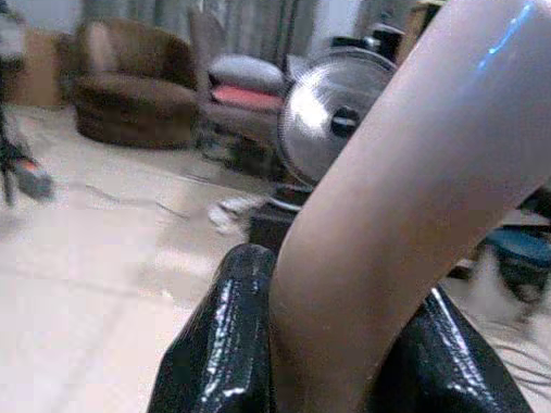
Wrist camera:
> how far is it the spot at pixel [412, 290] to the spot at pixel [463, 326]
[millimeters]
~9 millimeters.
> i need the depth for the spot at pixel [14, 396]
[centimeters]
~88 centimeters.
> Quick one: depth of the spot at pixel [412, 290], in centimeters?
~6 centimeters.
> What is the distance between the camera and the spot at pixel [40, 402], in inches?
~35 inches.
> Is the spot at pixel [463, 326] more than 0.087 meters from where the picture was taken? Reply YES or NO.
NO.
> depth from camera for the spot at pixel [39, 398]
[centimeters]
~89 centimeters.
